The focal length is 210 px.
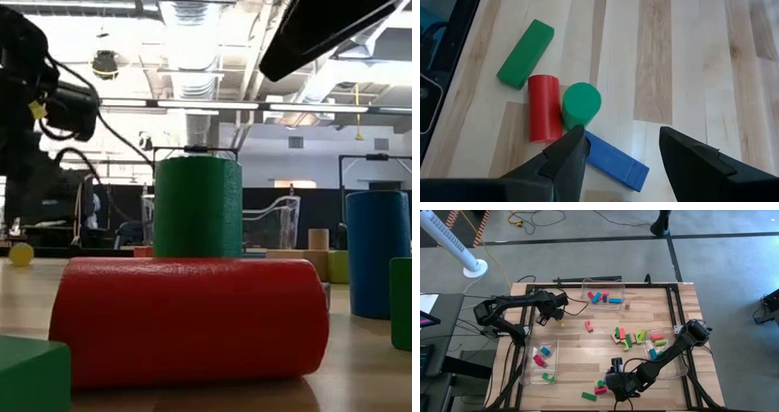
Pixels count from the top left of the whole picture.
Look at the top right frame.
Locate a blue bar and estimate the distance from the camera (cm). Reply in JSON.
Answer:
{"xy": [614, 161], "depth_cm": 19.9}

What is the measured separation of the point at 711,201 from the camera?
2.50 inches

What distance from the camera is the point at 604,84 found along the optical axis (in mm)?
235

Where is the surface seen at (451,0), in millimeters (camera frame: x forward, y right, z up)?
(230, -159, 109)

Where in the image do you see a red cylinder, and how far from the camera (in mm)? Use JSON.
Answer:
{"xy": [543, 106], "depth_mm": 189}

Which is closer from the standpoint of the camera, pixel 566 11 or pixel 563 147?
pixel 563 147

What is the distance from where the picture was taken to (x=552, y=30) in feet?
0.748

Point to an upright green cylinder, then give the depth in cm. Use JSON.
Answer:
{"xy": [581, 103], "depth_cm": 16.3}

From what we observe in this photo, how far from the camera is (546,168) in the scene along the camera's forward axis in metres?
0.063

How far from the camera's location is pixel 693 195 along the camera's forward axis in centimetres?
7.3

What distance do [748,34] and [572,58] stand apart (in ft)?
0.847

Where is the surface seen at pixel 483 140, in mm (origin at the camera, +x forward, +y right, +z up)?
(196, -106, -36)

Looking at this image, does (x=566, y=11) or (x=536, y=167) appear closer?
(x=536, y=167)

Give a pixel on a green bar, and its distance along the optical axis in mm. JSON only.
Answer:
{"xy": [526, 53], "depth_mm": 215}

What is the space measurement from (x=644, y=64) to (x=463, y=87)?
0.631 ft

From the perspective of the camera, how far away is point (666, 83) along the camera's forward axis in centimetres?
25.0

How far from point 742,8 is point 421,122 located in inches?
16.31

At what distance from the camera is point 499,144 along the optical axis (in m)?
0.198

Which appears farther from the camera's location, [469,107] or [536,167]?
[469,107]

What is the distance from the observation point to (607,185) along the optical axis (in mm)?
205

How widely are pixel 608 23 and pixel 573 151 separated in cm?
21.5
